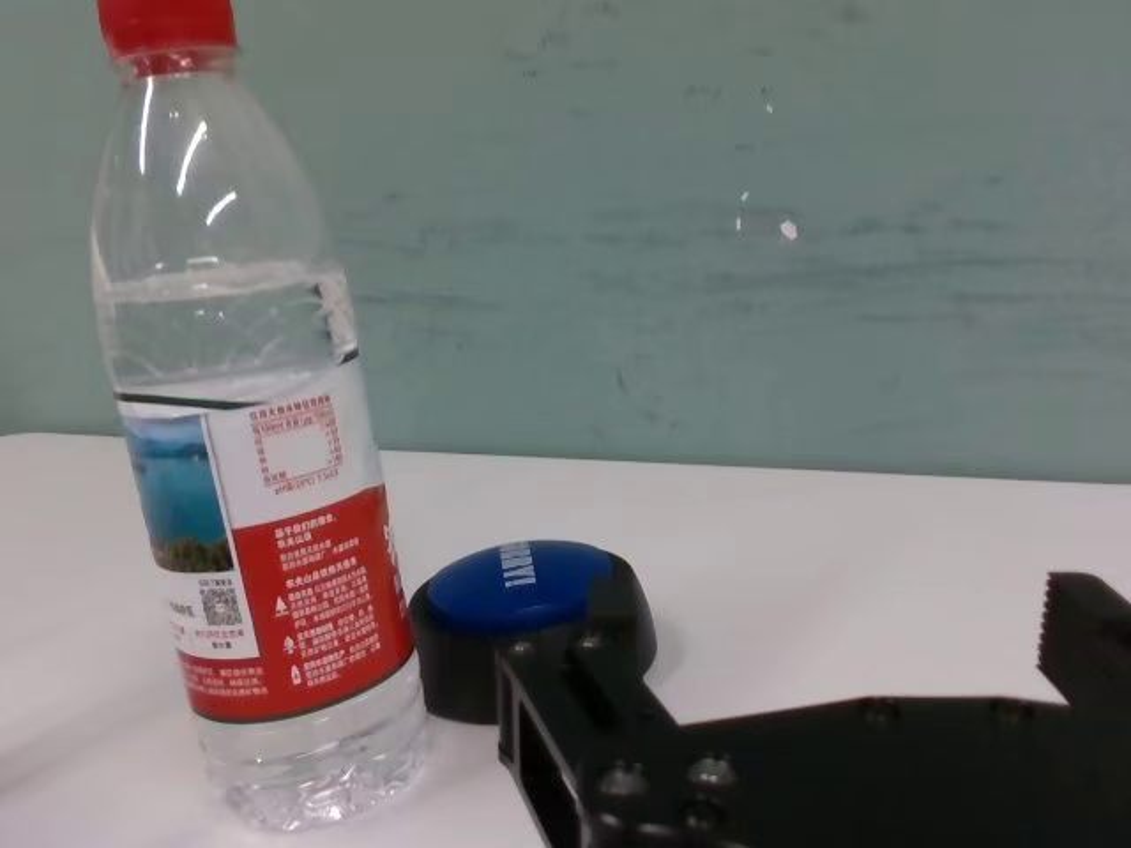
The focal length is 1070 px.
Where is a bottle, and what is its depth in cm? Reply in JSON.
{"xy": [221, 299], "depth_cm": 26.2}
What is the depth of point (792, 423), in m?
0.553
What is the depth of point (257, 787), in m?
0.291
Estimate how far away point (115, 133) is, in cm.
26.8
